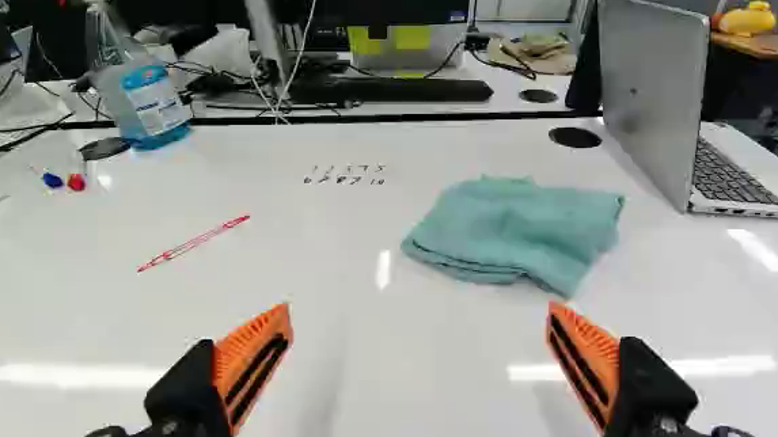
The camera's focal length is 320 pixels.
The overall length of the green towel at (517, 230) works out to 20.3 centimeters.
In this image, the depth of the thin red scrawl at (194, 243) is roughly 35.1 centimeters.
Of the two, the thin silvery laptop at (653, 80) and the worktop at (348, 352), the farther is the thin silvery laptop.
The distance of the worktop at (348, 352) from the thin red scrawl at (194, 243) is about 22.8 centimeters.
